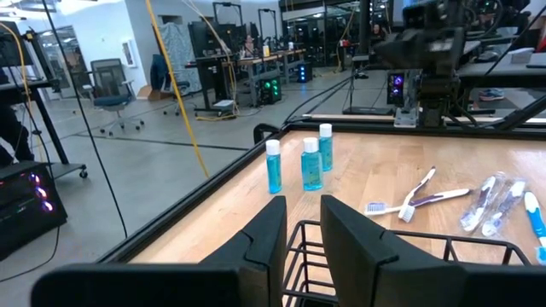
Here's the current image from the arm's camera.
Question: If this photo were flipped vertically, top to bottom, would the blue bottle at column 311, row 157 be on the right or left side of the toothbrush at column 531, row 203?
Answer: Left

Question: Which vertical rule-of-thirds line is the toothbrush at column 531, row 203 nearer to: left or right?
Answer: Right

